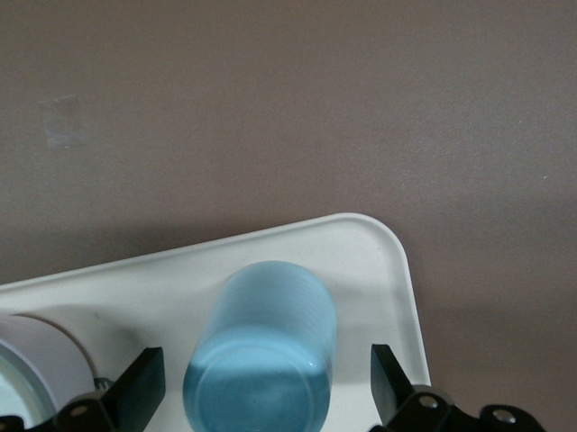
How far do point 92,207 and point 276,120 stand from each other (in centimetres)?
12.3

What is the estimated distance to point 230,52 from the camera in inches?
7.96

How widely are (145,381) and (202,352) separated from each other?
2.7 cm

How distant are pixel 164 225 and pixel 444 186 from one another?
0.168 meters

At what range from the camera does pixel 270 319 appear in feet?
0.439

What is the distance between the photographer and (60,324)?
0.697ft

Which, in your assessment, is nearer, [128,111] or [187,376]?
[187,376]

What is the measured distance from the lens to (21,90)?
0.679ft

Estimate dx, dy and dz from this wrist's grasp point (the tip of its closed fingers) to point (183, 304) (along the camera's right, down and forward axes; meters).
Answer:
(-0.055, -0.011, 0.046)

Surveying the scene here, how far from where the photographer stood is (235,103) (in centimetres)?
20.4

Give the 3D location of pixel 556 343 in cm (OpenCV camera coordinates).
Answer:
(15.9, 7.4, 20.8)

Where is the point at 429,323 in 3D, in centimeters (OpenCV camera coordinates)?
(8.3, 6.2, 20.9)

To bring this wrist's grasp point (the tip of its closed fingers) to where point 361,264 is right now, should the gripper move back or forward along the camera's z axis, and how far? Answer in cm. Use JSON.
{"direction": "forward", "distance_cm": 4.1}

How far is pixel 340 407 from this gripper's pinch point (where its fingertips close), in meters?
0.081

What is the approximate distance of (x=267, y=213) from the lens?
0.207m

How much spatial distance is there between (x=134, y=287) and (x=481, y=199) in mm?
213

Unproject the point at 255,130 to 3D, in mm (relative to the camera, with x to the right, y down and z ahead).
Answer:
(-21, -53, 205)

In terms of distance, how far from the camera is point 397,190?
0.671 ft

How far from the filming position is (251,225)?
0.683 feet

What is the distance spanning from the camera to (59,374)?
0.180 meters

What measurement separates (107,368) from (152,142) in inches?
5.56

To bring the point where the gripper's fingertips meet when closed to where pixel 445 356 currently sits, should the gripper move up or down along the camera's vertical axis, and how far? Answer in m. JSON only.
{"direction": "down", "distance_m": 0.021}

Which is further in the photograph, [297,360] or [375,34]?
[375,34]

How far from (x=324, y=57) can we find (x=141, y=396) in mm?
190
